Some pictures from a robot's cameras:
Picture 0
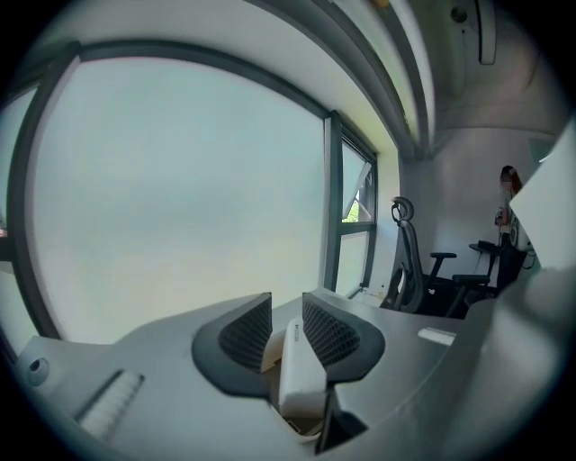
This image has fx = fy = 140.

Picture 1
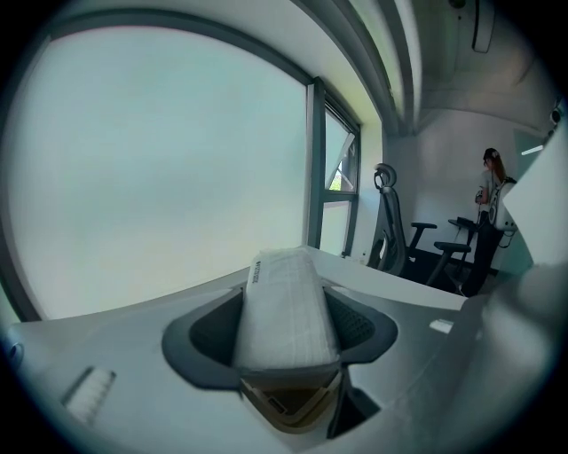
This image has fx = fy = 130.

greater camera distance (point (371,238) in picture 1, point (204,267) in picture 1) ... Point (371,238) in picture 1.
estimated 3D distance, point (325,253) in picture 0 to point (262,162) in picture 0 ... 72 cm.
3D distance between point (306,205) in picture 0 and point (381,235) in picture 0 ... 117 cm.
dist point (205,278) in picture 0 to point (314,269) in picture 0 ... 70 cm.
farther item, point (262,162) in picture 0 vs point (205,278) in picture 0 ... Point (262,162) in picture 0.
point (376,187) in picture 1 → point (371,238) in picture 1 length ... 88 cm.
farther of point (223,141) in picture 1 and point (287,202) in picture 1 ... Point (287,202) in picture 1.
